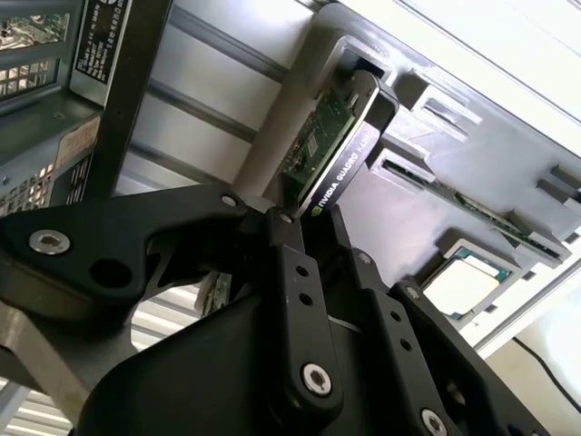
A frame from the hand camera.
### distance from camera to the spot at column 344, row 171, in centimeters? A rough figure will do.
I'd say 13cm.

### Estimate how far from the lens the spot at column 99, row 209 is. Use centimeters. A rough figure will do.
Estimated at 8cm.

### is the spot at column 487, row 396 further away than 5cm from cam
yes

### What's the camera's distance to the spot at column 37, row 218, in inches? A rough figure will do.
3in or so.

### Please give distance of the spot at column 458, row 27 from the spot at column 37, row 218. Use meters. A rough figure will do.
Straight line: 0.20m.

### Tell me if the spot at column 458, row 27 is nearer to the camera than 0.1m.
no

